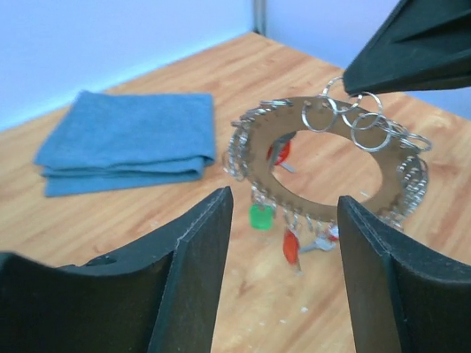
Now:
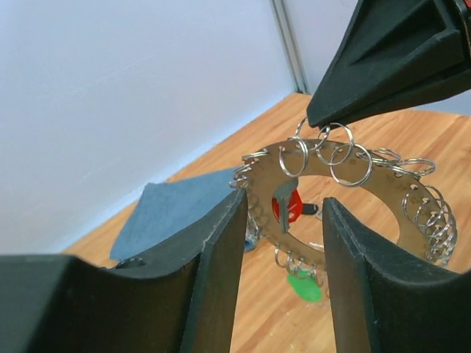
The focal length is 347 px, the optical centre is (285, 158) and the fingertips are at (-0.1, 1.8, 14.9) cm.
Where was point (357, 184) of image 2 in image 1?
[372, 150]
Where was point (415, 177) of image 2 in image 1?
[416, 151]
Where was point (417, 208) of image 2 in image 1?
[405, 175]
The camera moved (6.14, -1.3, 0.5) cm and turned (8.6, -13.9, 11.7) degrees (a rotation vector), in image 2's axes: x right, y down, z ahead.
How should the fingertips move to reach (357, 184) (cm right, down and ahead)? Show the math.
Match in image 1: (372, 150)
Lens distortion: small
Without the rotation = (372, 150) rotated by (-8.6, 13.9, -11.7) degrees = (471, 175)
Parallax in x = 471 − 357 = 114 px
Pixels from centre = 471 − 285 = 186 px
Depth = (focal length × move right − pixels from centre × move ahead) ÷ parallax = (347 × 6.14 − 186 × 0.5) ÷ 114 = (2130.58 − 93) ÷ 114 = 2037.58 ÷ 114 = 17.9 cm
Right of the camera = (x − centre x) × depth ÷ focal length = (357 − 285) × 17.9 ÷ 347 = 3.7 cm
Down from the camera = (y − centre y) × depth ÷ focal length = (184 − 158) × 17.9 ÷ 347 = 1.3 cm
Offset = (right, down, depth) − fingertips = (3.7, 1.3, 17.9) − (-0.1, 1.8, 14.9) = (3.8, -0.5, 3.0) cm
If I closed now, would that point be between the fingertips? no
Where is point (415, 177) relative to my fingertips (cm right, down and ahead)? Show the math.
Match in image 1: (416, 151)
Lens distortion: small
Without the rotation = (416, 151) rotated by (-8.6, 13.9, -11.7) degrees = (525, 166)
Parallax in x = 525 − 415 = 110 px
Pixels from centre = 525 − 285 = 240 px
Depth = (focal length × move right − pixels from centre × move ahead) ÷ parallax = (347 × 6.14 − 240 × 0.5) ÷ 110 = (2130.58 − 120) ÷ 110 = 2010.58 ÷ 110 = 18.3 cm
Right of the camera = (x − centre x) × depth ÷ focal length = (415 − 285) × 18.3 ÷ 347 = 6.9 cm
Down from the camera = (y − centre y) × depth ÷ focal length = (177 − 158) × 18.3 ÷ 347 = 1.0 cm
Offset = (right, down, depth) − fingertips = (6.9, 1.0, 18.3) − (-0.1, 1.8, 14.9) = (7.0, -0.8, 3.4) cm
If I closed now, would that point be between the fingertips? no
